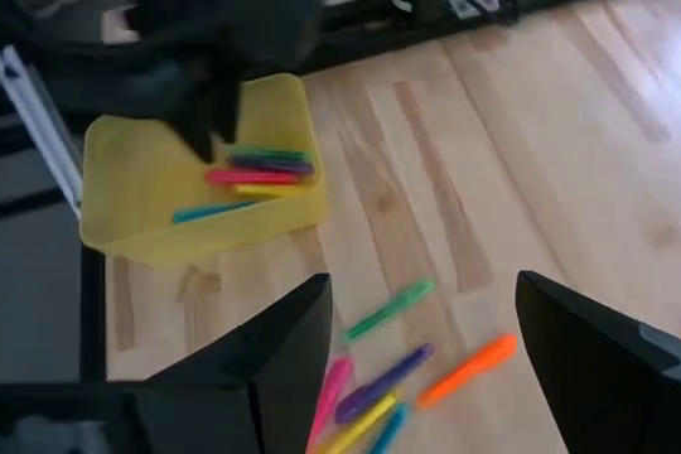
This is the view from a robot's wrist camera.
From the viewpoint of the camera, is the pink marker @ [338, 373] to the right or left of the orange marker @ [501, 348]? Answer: Left.
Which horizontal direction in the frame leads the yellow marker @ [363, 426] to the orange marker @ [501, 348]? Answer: Right.
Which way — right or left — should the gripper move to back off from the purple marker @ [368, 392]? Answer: Right.
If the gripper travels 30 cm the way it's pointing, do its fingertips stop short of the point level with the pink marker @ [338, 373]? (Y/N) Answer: N.
